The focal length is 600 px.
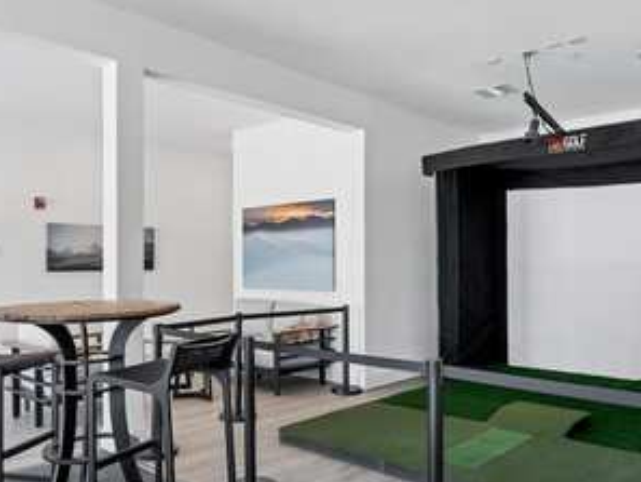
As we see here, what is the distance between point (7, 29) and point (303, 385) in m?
4.20

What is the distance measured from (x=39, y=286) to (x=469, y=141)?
224 inches

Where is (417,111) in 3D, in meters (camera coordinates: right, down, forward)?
(1.09, -1.45, 6.77)

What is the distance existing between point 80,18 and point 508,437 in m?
3.95

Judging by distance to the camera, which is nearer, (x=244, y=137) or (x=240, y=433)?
(x=240, y=433)

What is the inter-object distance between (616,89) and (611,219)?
1.55m

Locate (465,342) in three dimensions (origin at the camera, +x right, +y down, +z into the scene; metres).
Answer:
(1.60, 1.13, 6.59)

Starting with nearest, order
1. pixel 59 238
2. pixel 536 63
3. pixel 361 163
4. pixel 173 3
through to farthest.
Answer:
pixel 173 3, pixel 536 63, pixel 361 163, pixel 59 238

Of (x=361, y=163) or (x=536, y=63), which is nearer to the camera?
(x=536, y=63)

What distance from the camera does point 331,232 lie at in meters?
6.45

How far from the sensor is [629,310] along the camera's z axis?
6.57m

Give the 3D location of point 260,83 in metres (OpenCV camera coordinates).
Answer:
(-0.50, -1.29, 4.93)

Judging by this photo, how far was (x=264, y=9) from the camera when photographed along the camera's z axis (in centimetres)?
401

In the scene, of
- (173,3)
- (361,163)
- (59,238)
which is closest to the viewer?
(173,3)

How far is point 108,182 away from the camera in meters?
3.88

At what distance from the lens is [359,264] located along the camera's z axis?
6124 mm

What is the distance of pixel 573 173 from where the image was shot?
6.82m

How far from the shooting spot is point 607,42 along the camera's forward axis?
15.1ft

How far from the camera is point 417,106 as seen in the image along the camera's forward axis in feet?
21.6

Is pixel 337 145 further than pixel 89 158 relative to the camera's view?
No

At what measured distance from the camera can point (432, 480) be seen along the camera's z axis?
2426mm

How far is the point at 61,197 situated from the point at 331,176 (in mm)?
3486

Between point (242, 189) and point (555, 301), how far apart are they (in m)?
4.02
